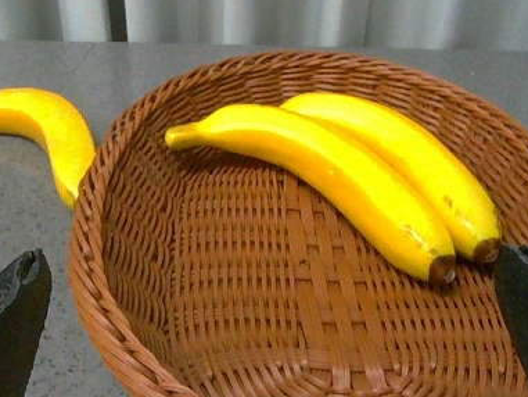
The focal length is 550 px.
**Seen from the camera, would moving rightward make the gripper's sideways miss of the banana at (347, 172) worse?**
no

**Does the banana lie within pixel columns width / 2 to width?**
yes

